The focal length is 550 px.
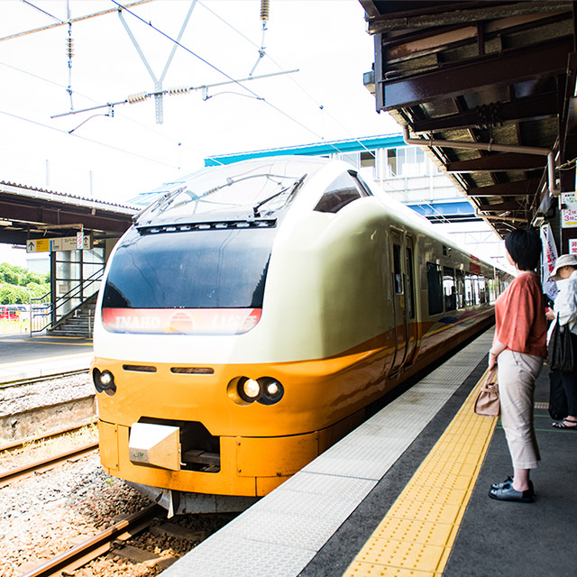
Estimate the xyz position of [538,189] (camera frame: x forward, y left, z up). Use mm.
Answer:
(10820, -4933, 1947)

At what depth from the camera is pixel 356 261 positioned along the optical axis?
4348 mm

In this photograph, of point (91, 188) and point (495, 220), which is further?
point (91, 188)

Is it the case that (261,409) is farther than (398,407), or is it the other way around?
(398,407)

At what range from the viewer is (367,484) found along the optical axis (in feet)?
10.6

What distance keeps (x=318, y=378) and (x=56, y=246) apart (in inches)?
648

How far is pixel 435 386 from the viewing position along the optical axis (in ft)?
21.1

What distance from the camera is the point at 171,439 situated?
3703 mm

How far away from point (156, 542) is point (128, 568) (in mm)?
413

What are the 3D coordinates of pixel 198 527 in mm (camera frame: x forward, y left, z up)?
(4477, 732, -1953)

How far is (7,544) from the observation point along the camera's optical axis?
4.39 metres

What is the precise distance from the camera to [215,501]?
154 inches

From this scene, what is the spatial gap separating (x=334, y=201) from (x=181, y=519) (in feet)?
9.69

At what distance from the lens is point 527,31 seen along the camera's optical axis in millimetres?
5430

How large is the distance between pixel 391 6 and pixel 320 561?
199 inches

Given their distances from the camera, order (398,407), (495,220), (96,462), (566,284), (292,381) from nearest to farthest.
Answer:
1. (292,381)
2. (566,284)
3. (398,407)
4. (96,462)
5. (495,220)

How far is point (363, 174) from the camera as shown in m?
5.52

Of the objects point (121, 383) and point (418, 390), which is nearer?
point (121, 383)

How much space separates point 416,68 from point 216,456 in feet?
15.1

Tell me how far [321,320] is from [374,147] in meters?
24.0

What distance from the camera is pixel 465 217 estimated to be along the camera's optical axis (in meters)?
24.7

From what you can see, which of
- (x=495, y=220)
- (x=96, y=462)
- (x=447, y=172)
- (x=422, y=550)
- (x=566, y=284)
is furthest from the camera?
(x=495, y=220)

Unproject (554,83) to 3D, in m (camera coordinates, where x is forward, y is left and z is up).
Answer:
(6.10, -2.96, 2.28)
